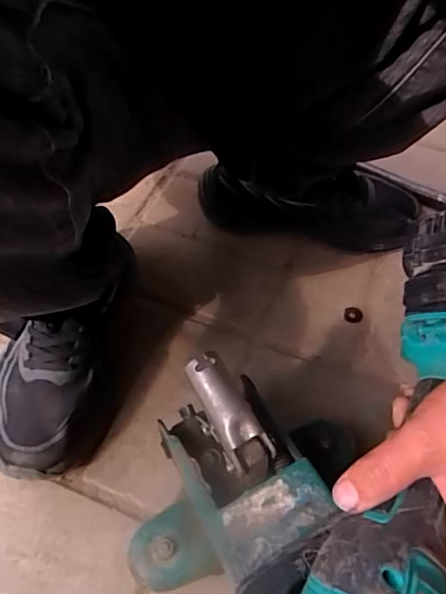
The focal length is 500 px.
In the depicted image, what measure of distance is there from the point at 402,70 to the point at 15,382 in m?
0.397

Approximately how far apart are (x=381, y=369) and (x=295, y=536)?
229 millimetres

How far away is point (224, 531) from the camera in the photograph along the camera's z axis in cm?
31.8

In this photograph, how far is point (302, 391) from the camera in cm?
49.6

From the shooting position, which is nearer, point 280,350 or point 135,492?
point 135,492

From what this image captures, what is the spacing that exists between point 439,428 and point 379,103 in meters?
0.245

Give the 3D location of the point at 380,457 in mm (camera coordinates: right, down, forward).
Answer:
(79, 81, 251)

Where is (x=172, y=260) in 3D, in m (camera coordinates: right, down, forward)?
(-0.059, -0.043, 0.598)

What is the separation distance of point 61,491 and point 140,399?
0.103 metres

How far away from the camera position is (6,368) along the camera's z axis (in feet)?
1.517

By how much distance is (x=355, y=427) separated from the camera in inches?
18.53

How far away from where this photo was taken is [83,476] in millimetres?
457

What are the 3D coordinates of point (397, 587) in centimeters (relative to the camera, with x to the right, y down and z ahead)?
(7.8, 12.9, 22.2)

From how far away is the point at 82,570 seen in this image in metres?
0.413

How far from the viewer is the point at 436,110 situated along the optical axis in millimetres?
380

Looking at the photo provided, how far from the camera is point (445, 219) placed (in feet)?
1.059

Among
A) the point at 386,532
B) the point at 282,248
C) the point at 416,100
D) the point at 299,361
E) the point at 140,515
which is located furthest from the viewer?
the point at 282,248

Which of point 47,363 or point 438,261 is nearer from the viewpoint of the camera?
point 438,261

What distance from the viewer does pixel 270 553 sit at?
0.304m

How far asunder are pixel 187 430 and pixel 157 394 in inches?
4.47

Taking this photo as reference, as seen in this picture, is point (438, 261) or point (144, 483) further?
point (144, 483)

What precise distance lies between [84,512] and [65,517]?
1.5 centimetres

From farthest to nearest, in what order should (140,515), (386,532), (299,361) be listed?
(299,361) → (140,515) → (386,532)
